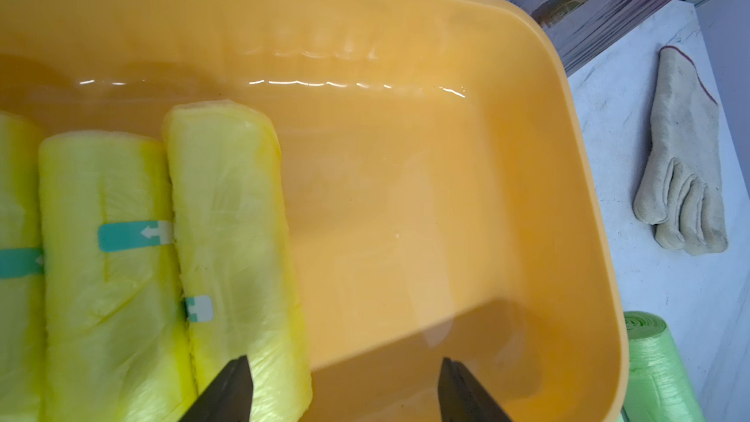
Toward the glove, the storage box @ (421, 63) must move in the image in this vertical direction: down.
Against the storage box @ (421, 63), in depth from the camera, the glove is farther.
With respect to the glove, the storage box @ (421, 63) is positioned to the left in the frame.
